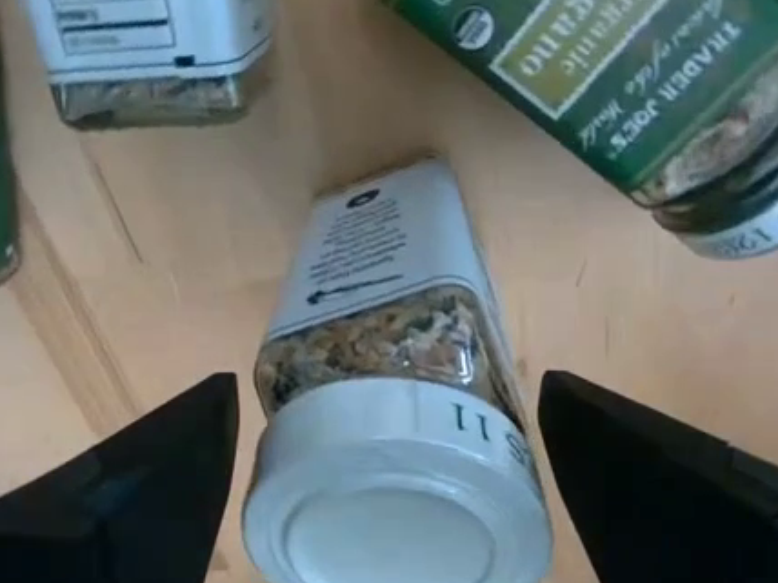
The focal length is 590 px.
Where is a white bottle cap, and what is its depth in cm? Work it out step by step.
Position in the image: (400, 531)
Endpoints: (250, 496), (542, 501)
Span in the image = sqrt((542 - 250)**2 + (501 - 496)**2) = 292 px
Physical span ~ 3.9 cm
Depth = focal length * physical span / span in the image = 590 * 3.9 / 292 = 7.9 cm
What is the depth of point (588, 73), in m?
0.108
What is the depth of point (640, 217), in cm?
16.6
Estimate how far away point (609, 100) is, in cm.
11.0
